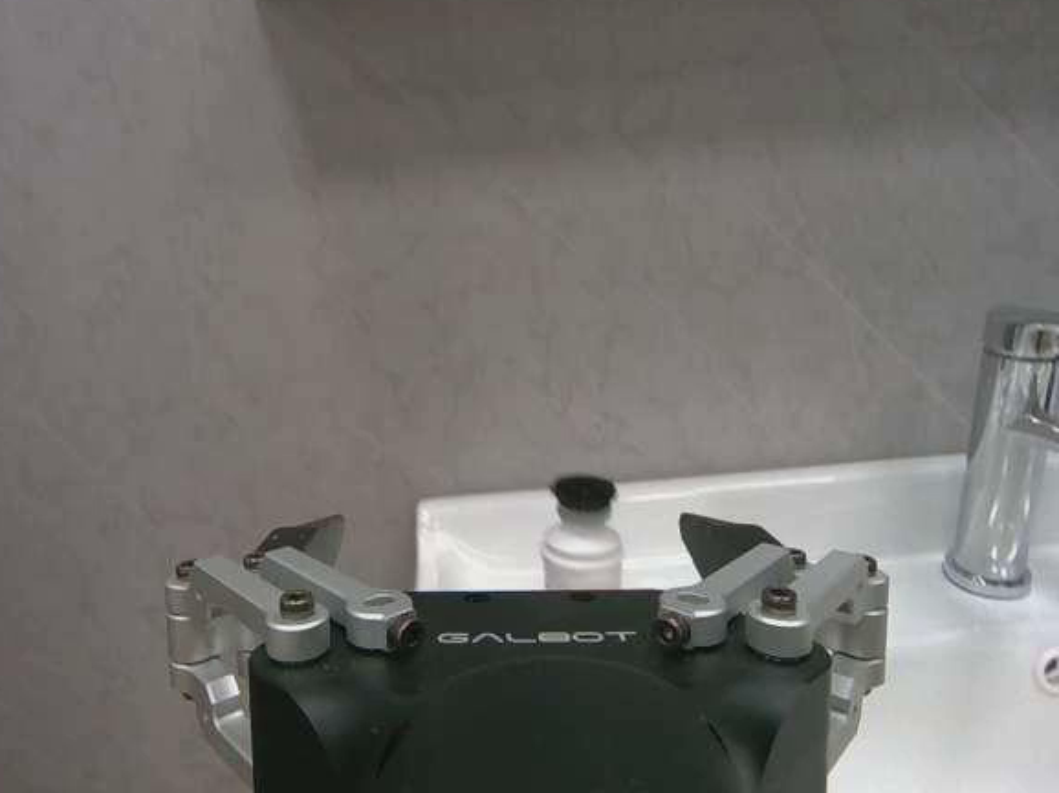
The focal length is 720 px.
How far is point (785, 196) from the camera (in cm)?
50.8
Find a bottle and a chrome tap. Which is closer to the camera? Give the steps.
Bottle: at (583, 537), depth ≈ 34.1 cm
Chrome tap: at (1010, 455), depth ≈ 46.0 cm
Comparison: 34.1 < 46.0
Closer to the camera: bottle
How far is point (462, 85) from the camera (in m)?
0.487
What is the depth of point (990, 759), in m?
0.445
